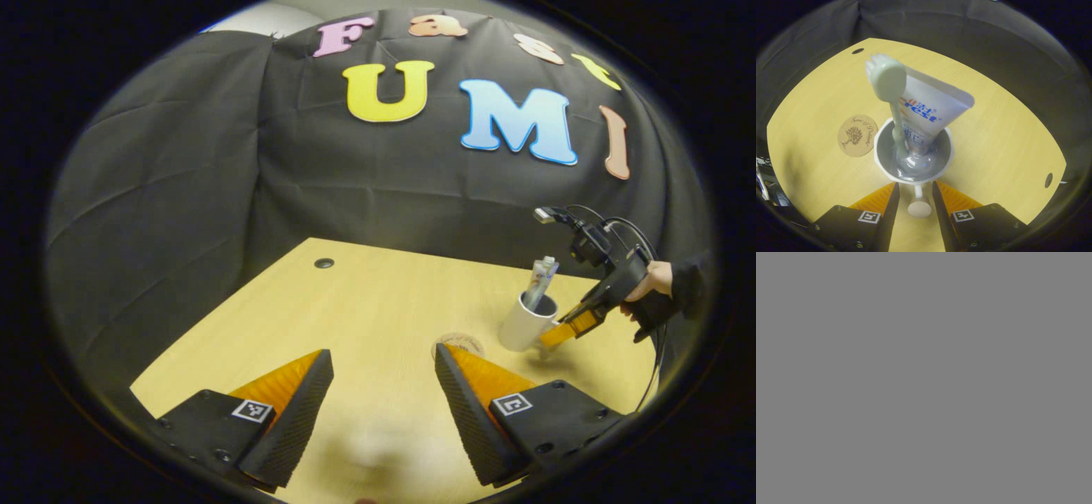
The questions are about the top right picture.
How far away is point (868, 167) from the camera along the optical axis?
7.74 inches

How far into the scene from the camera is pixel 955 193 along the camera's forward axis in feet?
0.354

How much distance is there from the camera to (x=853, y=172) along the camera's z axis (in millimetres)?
190

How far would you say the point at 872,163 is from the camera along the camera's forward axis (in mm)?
200

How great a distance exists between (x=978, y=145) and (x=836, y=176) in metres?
0.302

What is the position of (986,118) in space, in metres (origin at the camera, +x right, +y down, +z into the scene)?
(0.142, -0.019, 0.246)

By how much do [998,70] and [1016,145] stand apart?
242 mm

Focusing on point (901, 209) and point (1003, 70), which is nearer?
point (901, 209)

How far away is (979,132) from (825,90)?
455mm

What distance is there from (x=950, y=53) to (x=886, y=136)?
1.269 ft

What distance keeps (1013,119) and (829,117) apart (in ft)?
1.544

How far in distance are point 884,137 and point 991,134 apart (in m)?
0.217

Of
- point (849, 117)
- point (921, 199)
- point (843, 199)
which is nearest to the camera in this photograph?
point (921, 199)

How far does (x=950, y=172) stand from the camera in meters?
0.198

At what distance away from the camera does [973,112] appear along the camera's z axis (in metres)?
0.251

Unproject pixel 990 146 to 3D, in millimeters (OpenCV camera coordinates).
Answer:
(138, 46, 220)

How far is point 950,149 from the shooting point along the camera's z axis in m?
0.111

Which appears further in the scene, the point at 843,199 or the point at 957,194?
the point at 843,199

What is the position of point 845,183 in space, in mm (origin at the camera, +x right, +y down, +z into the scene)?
(-158, 131, 178)

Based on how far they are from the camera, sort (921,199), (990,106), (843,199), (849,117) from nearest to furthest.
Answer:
(921,199)
(843,199)
(849,117)
(990,106)

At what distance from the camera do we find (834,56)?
363mm

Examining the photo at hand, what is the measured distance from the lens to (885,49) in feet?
1.173

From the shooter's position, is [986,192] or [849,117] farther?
[849,117]
